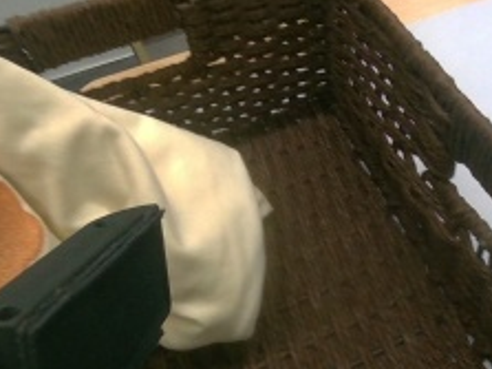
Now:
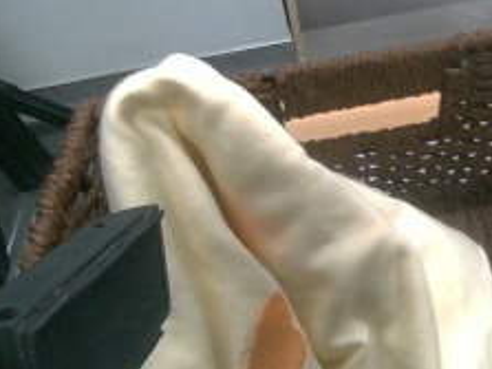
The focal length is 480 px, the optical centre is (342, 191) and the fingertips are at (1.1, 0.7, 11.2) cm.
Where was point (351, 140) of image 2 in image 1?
[116, 86]
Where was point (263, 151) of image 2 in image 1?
out of view
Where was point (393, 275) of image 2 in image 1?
[112, 155]
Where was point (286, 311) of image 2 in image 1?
[12, 197]
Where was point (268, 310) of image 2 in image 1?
out of view
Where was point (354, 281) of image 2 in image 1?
[68, 160]
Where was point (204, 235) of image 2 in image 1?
out of view
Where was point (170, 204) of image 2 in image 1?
out of view
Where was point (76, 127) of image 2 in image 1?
out of view
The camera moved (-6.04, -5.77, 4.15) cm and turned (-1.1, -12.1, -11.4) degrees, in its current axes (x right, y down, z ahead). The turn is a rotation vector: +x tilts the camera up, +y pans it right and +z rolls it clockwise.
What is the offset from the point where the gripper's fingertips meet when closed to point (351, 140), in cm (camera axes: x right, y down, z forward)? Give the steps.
Match in image 1: (116, 86)
Lens distortion: small
Corrected for the turn = (116, 86) rotated by (1.1, 12.1, 11.4) degrees = (253, 53)
Shift in x = 253 − 351 = -98 px
Pixels from centre = 253 − 342 = -89 px
Depth = (focal length × move right − pixels from centre × move ahead) ÷ shift = (480 × (-6.04) − (-89) × 4.15) ÷ (-98) = (-2899.2 − (-369.35)) ÷ (-98) = -2529.85 ÷ (-98) = 25.8 cm
Right of the camera = (x − centre x) × depth ÷ focal length = (351 − 342) × 25.8 ÷ 480 = 0.5 cm
Down from the camera = (y − centre y) × depth ÷ focal length = (140 − 191) × 25.8 ÷ 480 = -2.7 cm
Offset = (right, down, depth) − fingertips = (0.5, -2.7, 25.8) − (1.1, 0.7, 11.2) = (-0.6, -3.4, 14.6) cm
Between the fingers? no
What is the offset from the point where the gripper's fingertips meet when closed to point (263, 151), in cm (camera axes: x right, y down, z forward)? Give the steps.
Match in image 1: out of view, so can't triangulate
Estimated depth ≈ 12.5 cm
Right of the camera = (x − centre x) × depth ÷ focal length = (263 − 342) × 12.5 ÷ 480 = -2.1 cm
Down from the camera = (y − centre y) × depth ÷ focal length = (151 − 191) × 12.5 ÷ 480 = -1.0 cm
Offset = (right, down, depth) − fingertips = (-2.1, -1.0, 12.5) − (1.1, 0.7, 11.2) = (-3.2, -1.7, 1.3) cm
Between the fingers? no
